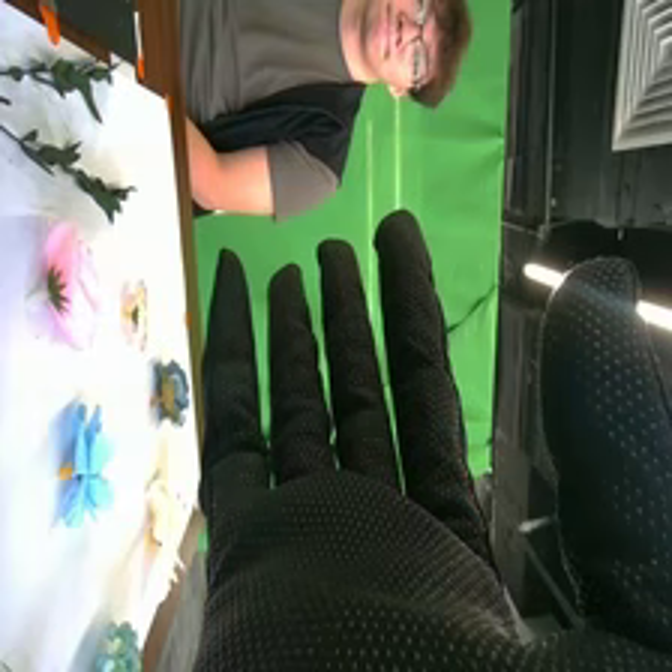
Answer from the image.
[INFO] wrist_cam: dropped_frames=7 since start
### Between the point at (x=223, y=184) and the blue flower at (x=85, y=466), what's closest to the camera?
I'd say the blue flower at (x=85, y=466).

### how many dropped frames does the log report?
The log reports 7 dropped frames.

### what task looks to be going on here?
It looks like a setup for handling the flowers on the table, though nothing has been picked up.

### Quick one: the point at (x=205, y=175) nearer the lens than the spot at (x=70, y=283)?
no

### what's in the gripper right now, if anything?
Nothing, the hand is empty.

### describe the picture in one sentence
A black-covered hand is held open beside a white table scattered with artificial-looking flowers and leafy stems, with a person in glasses and a green backdrop behind, all seen sideways.

